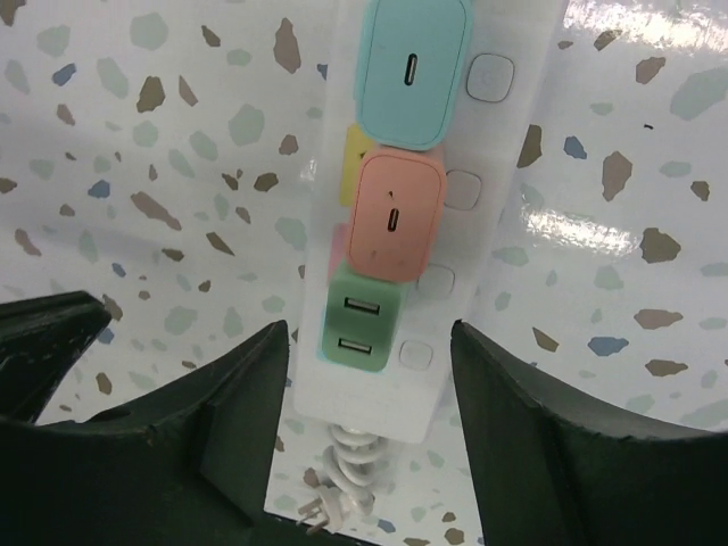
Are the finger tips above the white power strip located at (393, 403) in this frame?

Yes.

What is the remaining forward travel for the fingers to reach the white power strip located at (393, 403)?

Approximately 1.8 centimeters.

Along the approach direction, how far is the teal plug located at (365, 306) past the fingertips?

Approximately 1.2 centimeters.

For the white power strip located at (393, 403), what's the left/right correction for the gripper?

1.2 centimeters to the right.

